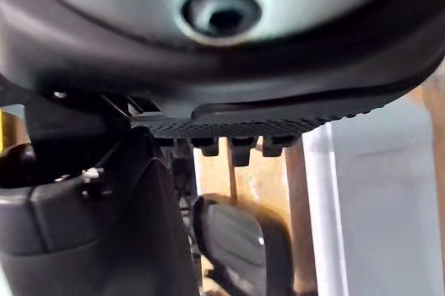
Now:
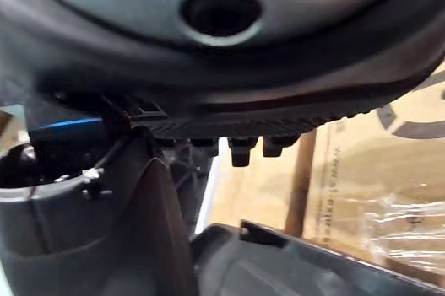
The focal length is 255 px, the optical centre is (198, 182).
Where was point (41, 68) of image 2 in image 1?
on the gripper
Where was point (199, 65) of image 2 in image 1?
on the gripper
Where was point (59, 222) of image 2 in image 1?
on the gripper
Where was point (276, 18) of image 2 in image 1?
on the gripper
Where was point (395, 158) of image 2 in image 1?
hidden
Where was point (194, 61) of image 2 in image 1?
on the gripper
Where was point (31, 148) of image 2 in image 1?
on the gripper
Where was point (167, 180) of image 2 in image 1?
on the gripper
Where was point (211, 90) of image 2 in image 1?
on the gripper
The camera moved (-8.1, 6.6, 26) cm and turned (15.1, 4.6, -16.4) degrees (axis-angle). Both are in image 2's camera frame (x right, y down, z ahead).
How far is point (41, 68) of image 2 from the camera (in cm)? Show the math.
Same point in image 1: it moves with the camera, so can't triangulate
Estimated depth ≈ 4.8 cm
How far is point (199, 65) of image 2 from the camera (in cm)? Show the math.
Same point in image 1: it moves with the camera, so can't triangulate
Estimated depth ≈ 4.7 cm
